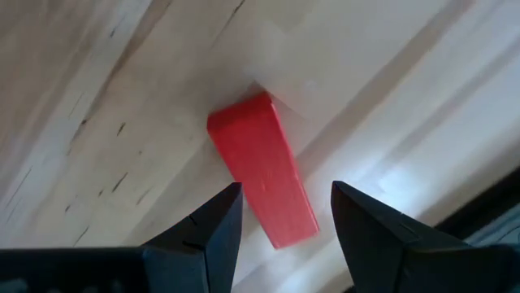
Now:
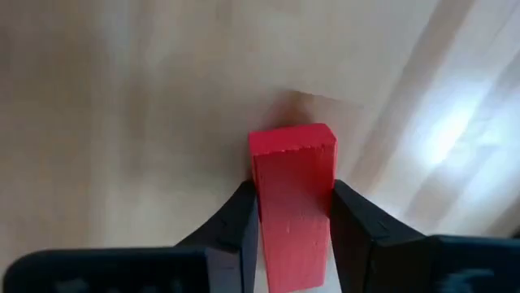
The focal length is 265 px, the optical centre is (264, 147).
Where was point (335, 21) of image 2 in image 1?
[311, 49]
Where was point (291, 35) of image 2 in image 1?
[278, 44]
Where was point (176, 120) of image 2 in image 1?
[163, 68]
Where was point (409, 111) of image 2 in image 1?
[338, 139]
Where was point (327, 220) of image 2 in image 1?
on the gripper
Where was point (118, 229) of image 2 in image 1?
[58, 145]
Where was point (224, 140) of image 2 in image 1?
[194, 102]
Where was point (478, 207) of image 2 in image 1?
hidden
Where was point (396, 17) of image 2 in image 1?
[351, 66]
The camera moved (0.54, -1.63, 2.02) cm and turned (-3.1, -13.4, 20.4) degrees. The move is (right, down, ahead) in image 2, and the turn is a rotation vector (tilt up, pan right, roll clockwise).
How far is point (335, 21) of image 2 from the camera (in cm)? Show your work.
Same point in image 1: (311, 49)
Lens distortion: small
Corrected for the turn = (311, 49) rotated by (3.1, 13.4, -20.4) degrees = (335, 4)
Disparity in y = 4 − 21 = -17 px
Pixels from centre = 4 − 147 = -143 px
Depth = (focal length × move down − pixels from centre × move ahead) ÷ disparity = (265 × (-1.63) − (-143) × 2.02) ÷ (-17) = (-431.95 − (-288.86)) ÷ (-17) = -143.09 ÷ (-17) = 8.4 cm
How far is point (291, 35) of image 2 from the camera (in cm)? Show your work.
Same point in image 1: (278, 44)
Lens distortion: small
Corrected for the turn = (278, 44) rotated by (3.1, 13.4, -20.4) degrees = (300, 15)
Disparity in y = 15 − 35 = -20 px
Pixels from centre = 15 − 147 = -132 px
Depth = (focal length × move down − pixels from centre × move ahead) ÷ disparity = (265 × (-1.63) − (-132) × 2.02) ÷ (-20) = (-431.95 − (-266.64)) ÷ (-20) = -165.31 ÷ (-20) = 8.3 cm
